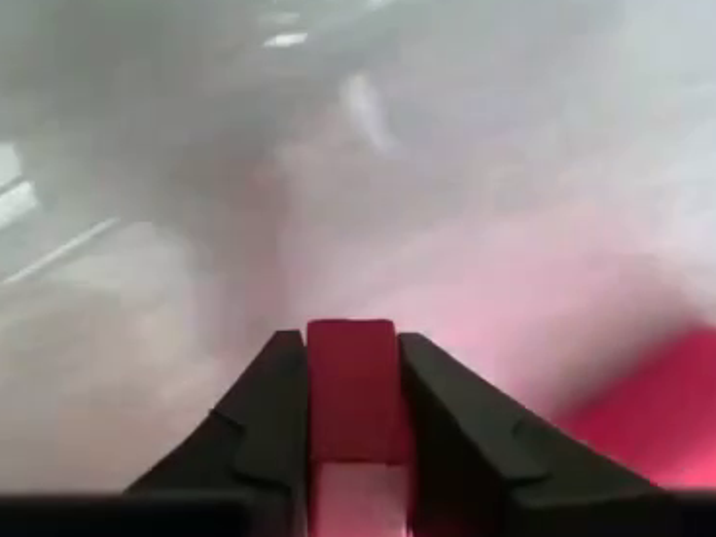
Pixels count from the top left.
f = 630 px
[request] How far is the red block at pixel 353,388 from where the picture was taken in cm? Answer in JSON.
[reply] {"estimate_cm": 8.9}
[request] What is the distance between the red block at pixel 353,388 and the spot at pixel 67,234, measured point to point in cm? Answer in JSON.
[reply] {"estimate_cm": 6.7}
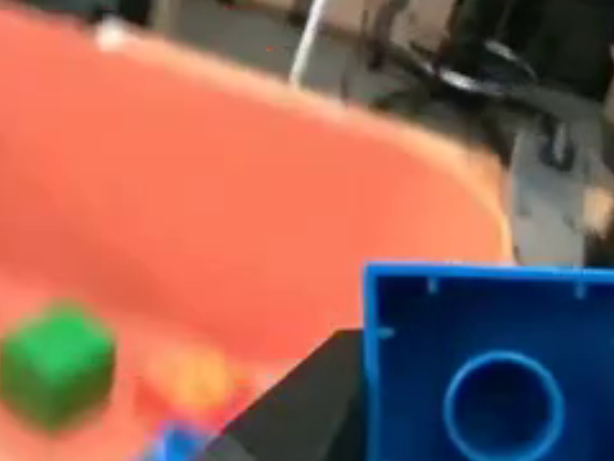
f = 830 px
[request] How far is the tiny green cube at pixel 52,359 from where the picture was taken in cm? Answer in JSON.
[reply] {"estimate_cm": 29.3}
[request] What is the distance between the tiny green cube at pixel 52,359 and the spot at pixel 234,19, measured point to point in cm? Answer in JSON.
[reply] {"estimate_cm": 254.2}
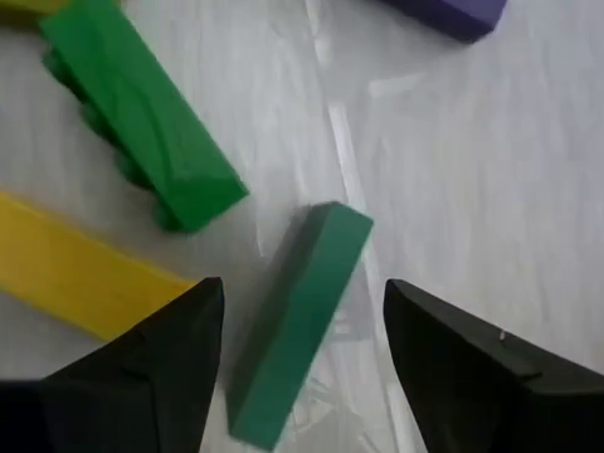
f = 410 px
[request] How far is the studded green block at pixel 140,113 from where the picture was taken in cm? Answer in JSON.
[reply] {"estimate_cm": 10.1}
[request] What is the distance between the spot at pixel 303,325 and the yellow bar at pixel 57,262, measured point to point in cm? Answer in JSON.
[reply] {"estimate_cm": 7.2}
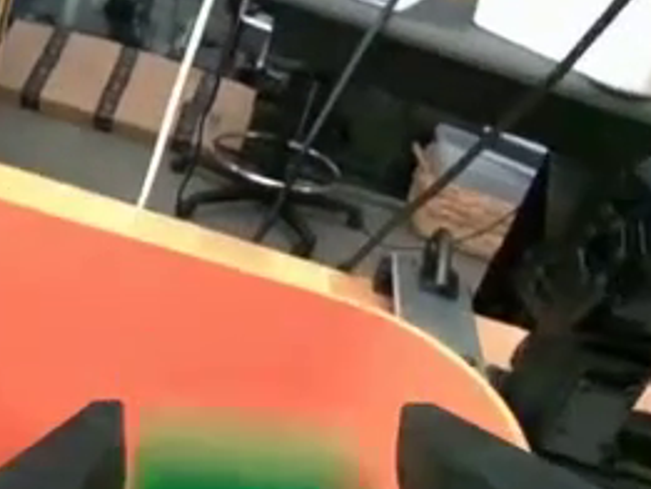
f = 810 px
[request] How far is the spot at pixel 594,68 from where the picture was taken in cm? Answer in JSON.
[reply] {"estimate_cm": 66.9}
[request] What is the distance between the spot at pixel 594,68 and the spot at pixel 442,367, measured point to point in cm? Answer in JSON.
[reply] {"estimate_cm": 48.3}
